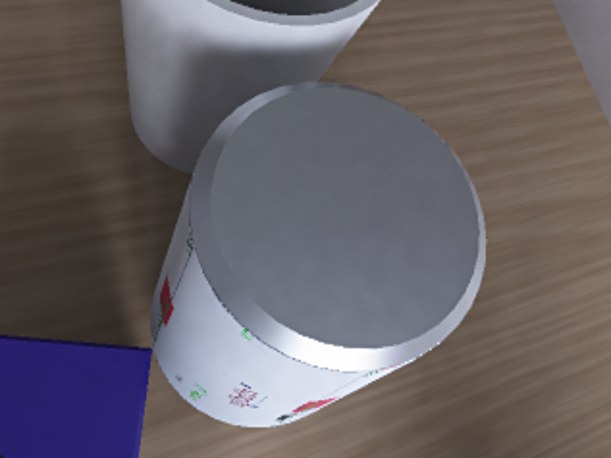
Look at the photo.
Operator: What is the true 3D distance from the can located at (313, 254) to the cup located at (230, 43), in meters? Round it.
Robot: about 0.06 m
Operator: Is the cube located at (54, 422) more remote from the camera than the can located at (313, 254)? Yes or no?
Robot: yes
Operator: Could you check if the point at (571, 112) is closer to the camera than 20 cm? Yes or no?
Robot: no
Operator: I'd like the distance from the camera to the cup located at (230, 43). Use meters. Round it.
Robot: about 0.20 m
